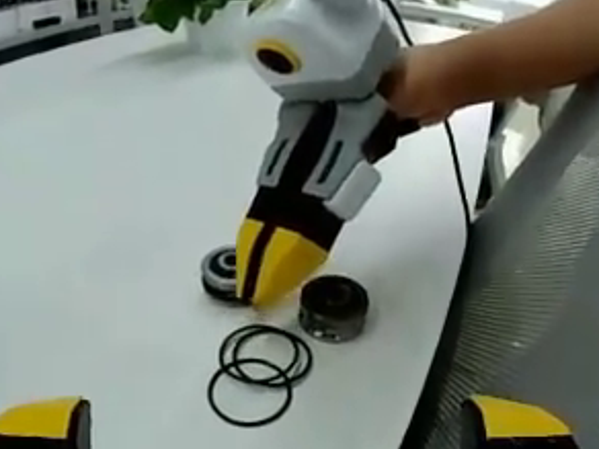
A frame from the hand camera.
Need the camera-distance difference: the spot at 382,162 minus the spot at 304,415. In m, please. Round it.
=> 0.25 m
Is the spot at 433,222 nearer to the point the photo was taken from than the spot at 42,271?
=> Nope
which one closer to camera, the spot at 31,339 or the spot at 25,140?
=> The spot at 31,339
Say the depth of the spot at 587,87. In m, please. Round it.
=> 0.29 m
distance the spot at 382,162 and the spot at 25,140
In m, please. Round it.
=> 0.46 m
